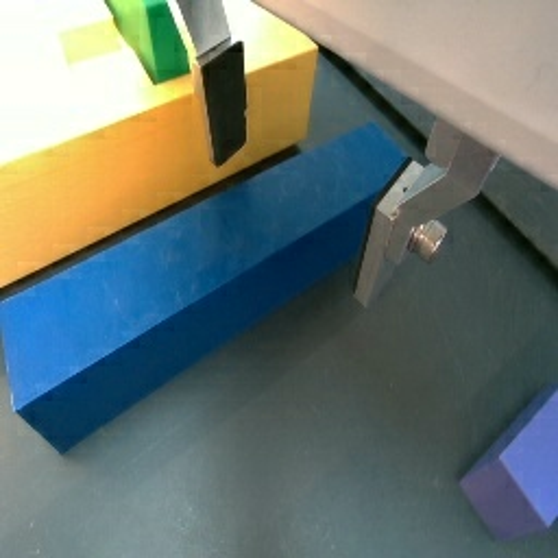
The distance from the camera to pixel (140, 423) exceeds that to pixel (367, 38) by 0.082 m.
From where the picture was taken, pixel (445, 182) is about 0.094 m away.
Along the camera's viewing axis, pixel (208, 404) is 0.154 m out.
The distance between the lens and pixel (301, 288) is 0.186 m.
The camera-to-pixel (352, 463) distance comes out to 0.147 m.
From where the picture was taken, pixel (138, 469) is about 0.139 m away.
